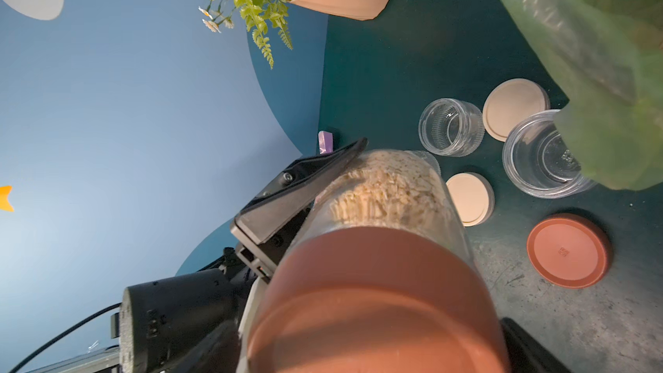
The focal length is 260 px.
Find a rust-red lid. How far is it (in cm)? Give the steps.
Pixel: (568, 247)
Edge pixels: (550, 280), (588, 220)
Apparent span = sqrt((588 - 550)**2 + (280 - 220)**2) = 71 px
Real span ~ 8.3 cm
Depth = focal length * real span / apparent span = 260 * 8.3 / 71 = 30.4 cm
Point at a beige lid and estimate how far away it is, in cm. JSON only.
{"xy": [519, 99], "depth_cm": 35.4}
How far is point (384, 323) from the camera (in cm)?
7.0
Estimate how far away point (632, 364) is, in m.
0.29
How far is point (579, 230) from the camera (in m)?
0.31
